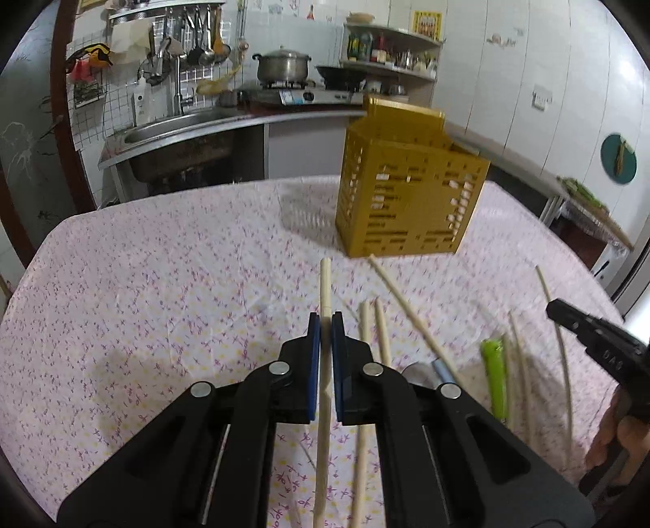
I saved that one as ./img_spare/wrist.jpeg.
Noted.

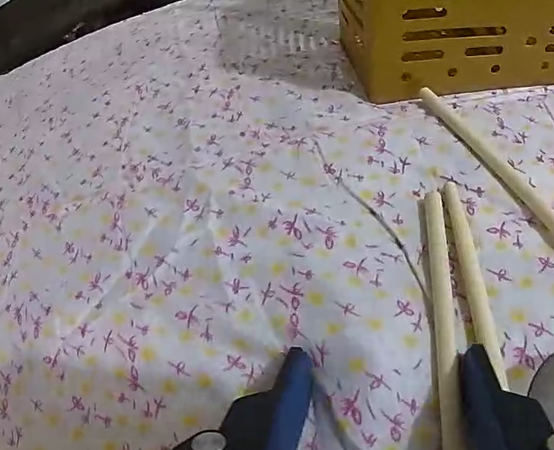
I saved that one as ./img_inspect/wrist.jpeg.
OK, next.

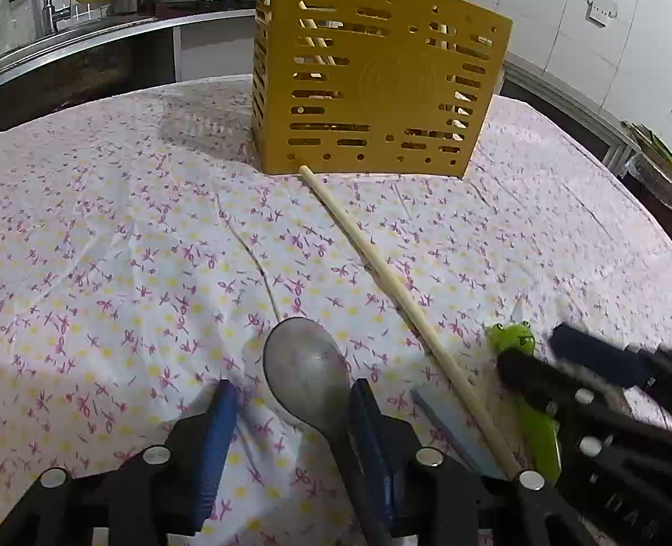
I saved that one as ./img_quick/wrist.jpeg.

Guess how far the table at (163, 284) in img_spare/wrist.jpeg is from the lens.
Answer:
Approx. 8.4 inches
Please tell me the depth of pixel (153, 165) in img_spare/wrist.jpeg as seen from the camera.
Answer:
Approx. 27.0 inches
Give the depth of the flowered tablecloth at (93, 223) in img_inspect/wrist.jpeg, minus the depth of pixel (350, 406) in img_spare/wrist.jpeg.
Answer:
4.5 inches
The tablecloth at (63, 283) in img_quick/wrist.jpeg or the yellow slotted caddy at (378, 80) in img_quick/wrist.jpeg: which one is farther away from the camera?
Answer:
The yellow slotted caddy
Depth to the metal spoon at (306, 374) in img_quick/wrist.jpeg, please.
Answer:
Approx. 4.7 inches
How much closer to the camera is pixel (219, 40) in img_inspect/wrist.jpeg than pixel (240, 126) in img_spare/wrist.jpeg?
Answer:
19.6 inches
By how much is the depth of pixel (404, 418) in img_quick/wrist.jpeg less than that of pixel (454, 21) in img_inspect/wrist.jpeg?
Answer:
1.8 inches
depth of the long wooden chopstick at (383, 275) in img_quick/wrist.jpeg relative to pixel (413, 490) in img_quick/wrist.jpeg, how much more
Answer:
Approx. 3.9 inches
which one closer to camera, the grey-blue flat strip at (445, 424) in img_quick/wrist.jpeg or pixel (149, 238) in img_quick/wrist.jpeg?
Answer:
The grey-blue flat strip at (445, 424) in img_quick/wrist.jpeg
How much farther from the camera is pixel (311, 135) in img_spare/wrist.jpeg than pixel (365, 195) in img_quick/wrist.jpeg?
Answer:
33.8 inches
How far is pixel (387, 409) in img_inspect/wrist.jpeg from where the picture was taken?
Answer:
Approx. 4.4 inches
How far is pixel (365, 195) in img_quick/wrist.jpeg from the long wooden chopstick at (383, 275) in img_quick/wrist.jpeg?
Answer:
Approx. 2.6 inches
